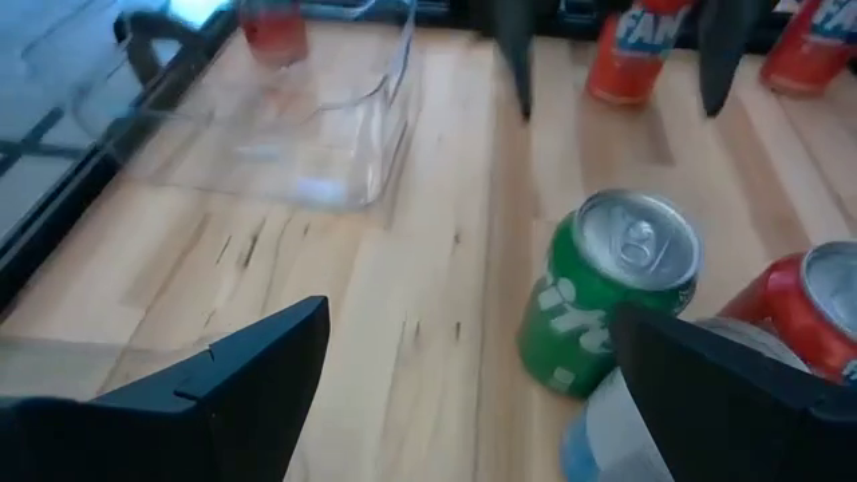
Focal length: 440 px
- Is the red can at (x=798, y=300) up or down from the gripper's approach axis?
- Down.
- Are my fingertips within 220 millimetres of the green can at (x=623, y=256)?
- Yes.
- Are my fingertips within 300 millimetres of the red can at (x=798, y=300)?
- Yes.
